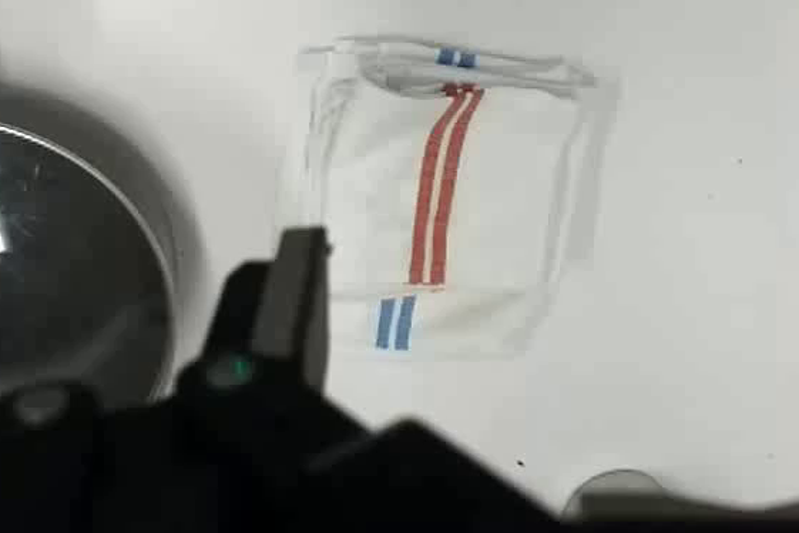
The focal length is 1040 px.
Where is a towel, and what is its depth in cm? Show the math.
Location: (433, 164)
Endpoints: (410, 352), (450, 46)
Apparent size = √((450 − 410)² + (352 − 46)²) = 309 px
Physical size ≈ 21.0 cm
Distance from the camera = focal length × physical size ÷ apparent size = 1040 × 21.0 ÷ 309 = 70.7 cm
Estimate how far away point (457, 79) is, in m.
0.658
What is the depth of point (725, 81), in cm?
71.1
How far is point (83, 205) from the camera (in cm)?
58.1
